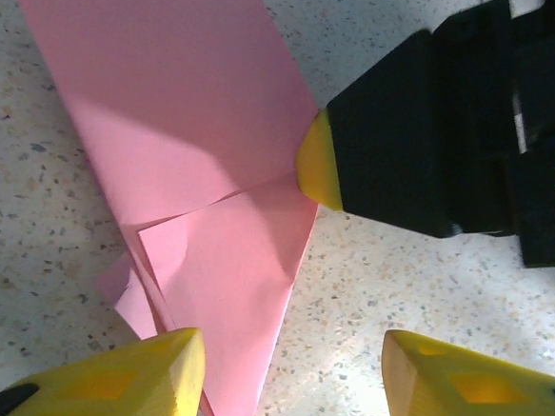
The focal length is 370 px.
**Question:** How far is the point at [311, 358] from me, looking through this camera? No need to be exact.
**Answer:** ~166 mm

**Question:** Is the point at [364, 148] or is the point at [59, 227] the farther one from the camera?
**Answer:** The point at [59, 227]

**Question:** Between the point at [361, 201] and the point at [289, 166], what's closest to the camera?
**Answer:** The point at [361, 201]

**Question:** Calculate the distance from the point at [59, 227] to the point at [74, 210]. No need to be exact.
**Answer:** ~8 mm

